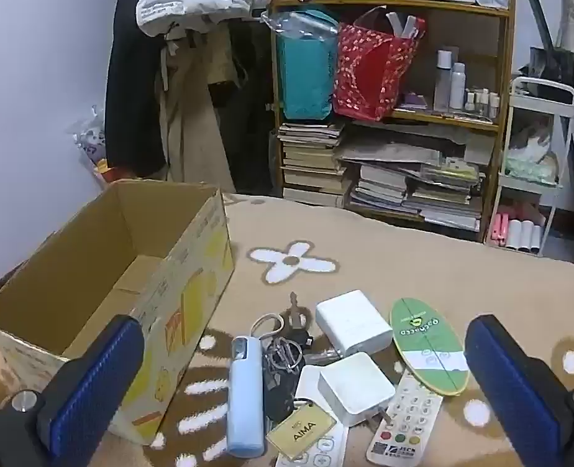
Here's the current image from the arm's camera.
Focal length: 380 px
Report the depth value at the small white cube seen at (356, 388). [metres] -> I'd estimate 0.280 m.
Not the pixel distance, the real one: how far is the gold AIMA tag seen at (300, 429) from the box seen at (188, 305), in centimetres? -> Estimated: 15.0 cm.
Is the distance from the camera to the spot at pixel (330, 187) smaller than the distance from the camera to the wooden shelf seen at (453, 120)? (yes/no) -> no
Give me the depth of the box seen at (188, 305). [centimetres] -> Around 34.2 cm.
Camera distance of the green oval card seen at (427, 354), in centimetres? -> The depth is 31.1 cm.
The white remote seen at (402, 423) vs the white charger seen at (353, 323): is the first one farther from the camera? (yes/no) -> no
